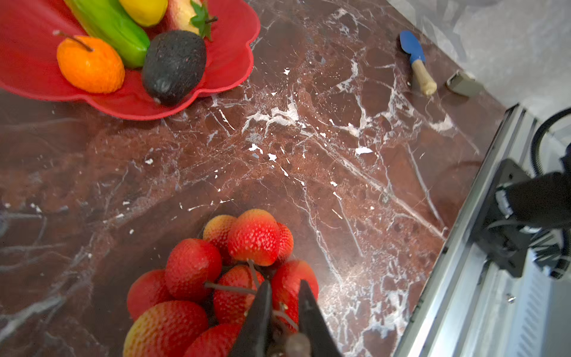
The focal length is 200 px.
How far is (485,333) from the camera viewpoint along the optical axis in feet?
0.730

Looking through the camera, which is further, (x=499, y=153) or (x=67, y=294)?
(x=499, y=153)

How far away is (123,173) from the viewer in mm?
192

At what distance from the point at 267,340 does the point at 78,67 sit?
0.260 metres

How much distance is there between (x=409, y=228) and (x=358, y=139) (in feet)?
0.418

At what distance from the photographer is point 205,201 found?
0.201 meters

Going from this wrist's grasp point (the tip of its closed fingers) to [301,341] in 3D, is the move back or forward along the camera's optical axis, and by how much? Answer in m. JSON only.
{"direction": "back", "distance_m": 0.032}

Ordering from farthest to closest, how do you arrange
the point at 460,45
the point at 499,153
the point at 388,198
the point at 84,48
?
the point at 460,45
the point at 499,153
the point at 388,198
the point at 84,48

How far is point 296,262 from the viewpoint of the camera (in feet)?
0.507

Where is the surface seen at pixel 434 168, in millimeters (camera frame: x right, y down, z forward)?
(231, -13, 308)

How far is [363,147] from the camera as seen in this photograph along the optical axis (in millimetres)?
286

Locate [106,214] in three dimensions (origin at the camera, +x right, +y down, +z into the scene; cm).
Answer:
(-15.6, 3.1, 17.6)

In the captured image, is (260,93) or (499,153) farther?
(499,153)

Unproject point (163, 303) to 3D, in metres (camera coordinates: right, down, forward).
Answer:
(-0.070, 0.069, 0.116)

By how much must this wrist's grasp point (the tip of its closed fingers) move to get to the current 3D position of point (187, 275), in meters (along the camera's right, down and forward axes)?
(-0.060, 0.006, 0.031)

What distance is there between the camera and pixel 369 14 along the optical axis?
17.48 inches

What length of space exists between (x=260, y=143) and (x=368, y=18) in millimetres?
400

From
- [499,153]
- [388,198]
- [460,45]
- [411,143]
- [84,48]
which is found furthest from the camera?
[460,45]

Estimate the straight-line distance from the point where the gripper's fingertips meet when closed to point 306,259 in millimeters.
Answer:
117

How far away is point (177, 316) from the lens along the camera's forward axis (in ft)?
0.368

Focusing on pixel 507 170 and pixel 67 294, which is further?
pixel 507 170

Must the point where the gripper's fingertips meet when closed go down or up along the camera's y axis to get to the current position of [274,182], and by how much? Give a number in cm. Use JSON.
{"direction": "up", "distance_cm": 4.5}

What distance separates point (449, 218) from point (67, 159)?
444 millimetres

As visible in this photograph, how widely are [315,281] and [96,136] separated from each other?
24.3 cm

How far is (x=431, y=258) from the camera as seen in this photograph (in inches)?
9.66

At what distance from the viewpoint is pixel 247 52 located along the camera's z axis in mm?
225

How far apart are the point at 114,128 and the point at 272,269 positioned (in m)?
0.208
